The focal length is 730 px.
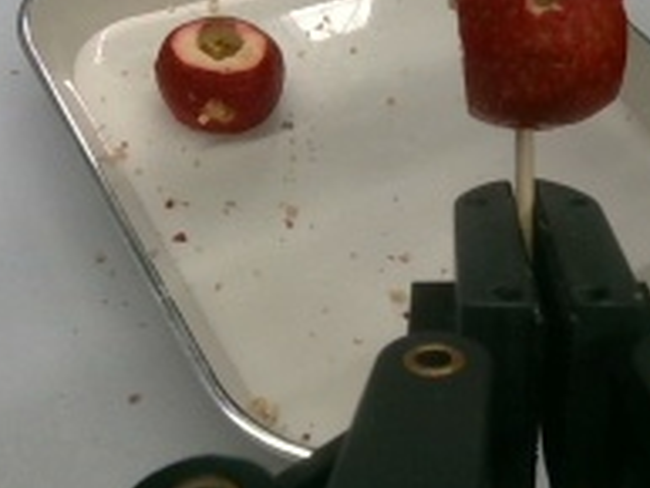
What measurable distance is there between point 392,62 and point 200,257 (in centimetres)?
8.1

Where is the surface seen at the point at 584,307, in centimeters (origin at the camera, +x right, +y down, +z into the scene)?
(2.6, 0.6, 7.1)

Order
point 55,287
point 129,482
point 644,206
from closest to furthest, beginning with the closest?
point 129,482 < point 55,287 < point 644,206

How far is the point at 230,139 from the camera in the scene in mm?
182

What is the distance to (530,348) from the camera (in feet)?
0.24

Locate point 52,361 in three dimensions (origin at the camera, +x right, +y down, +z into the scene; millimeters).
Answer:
(-51, 22, 150)

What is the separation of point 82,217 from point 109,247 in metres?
0.01

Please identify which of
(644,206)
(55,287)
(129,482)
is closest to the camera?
(129,482)

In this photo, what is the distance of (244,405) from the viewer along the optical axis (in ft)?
0.47

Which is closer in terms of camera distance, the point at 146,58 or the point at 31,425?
the point at 31,425

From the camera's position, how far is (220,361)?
0.15 metres

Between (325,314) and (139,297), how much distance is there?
3.8 cm

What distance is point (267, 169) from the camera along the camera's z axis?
177mm

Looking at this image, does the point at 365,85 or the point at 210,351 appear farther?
the point at 365,85

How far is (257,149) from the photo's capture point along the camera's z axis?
18.0 cm

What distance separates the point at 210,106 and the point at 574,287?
0.385 feet

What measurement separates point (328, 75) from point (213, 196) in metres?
0.05

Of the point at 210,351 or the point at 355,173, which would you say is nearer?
the point at 210,351

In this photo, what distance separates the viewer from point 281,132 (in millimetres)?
184

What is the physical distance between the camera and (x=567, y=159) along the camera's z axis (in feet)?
0.62

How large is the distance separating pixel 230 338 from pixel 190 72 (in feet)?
0.20

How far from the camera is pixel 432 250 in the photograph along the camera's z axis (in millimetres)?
168

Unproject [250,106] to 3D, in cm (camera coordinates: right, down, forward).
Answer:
(-1.7, -3.3, 17.5)
